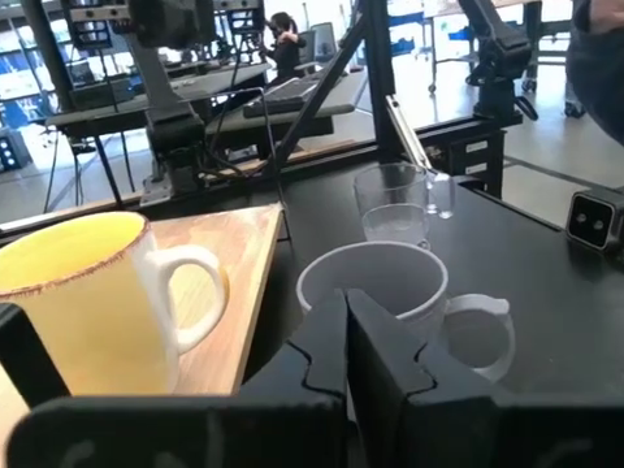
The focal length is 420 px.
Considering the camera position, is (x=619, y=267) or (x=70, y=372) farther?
(x=619, y=267)

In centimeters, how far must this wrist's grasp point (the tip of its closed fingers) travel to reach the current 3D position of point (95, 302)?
13.3

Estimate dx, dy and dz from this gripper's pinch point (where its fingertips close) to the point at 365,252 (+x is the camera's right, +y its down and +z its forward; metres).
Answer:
(0.026, -0.008, 0.165)

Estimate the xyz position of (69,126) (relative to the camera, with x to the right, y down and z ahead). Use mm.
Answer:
(-618, -273, 1057)

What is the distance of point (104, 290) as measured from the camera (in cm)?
18.9

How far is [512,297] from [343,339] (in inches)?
12.49

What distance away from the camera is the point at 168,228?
499 mm

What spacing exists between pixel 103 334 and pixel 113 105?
1.004 metres

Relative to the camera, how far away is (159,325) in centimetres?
22.3

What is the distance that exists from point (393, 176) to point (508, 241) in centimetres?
13.4

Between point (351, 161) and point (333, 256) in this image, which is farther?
point (351, 161)

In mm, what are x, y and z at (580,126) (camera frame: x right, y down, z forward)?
(2231, -892, 3503)

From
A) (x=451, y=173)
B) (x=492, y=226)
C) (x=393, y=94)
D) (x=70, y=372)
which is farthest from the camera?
(x=451, y=173)

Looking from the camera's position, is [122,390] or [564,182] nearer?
[122,390]

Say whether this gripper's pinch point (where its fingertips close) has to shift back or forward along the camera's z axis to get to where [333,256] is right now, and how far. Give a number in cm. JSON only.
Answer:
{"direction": "forward", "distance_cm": 16.1}

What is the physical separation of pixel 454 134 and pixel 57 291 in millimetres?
746

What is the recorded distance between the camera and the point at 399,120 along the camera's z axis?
2.309ft

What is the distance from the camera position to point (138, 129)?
3.459ft

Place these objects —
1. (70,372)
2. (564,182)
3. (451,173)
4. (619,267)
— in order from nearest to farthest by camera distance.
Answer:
(70,372) < (619,267) < (451,173) < (564,182)

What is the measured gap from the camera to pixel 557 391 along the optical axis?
0.843ft

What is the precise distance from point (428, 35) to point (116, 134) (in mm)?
3942

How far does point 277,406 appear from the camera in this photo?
3.5 cm

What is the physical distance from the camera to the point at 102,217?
241 mm

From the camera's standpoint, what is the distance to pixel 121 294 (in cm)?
19.7

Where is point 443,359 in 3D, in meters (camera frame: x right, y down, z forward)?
(0.021, 0.020, 0.068)

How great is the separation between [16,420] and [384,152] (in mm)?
648

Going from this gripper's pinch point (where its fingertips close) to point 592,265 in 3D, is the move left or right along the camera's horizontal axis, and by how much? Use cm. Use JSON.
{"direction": "right", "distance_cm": 23.7}
